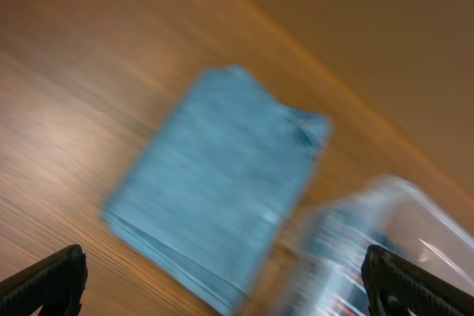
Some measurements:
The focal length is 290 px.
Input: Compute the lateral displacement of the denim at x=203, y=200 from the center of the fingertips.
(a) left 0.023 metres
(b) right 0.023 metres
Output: (a) left 0.023 metres
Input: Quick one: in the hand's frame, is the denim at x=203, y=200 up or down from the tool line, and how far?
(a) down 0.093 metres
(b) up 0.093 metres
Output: (a) down 0.093 metres
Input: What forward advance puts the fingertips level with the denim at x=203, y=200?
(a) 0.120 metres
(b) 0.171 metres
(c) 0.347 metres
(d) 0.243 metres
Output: (b) 0.171 metres
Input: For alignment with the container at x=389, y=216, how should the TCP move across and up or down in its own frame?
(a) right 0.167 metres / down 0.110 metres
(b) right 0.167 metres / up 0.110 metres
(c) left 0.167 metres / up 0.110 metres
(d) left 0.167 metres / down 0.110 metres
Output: (a) right 0.167 metres / down 0.110 metres
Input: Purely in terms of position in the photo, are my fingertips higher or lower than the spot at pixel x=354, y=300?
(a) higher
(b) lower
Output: (a) higher
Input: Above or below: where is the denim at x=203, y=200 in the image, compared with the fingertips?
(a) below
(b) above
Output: (b) above
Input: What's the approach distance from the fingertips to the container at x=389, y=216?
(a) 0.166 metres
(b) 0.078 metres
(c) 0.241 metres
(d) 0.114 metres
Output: (a) 0.166 metres
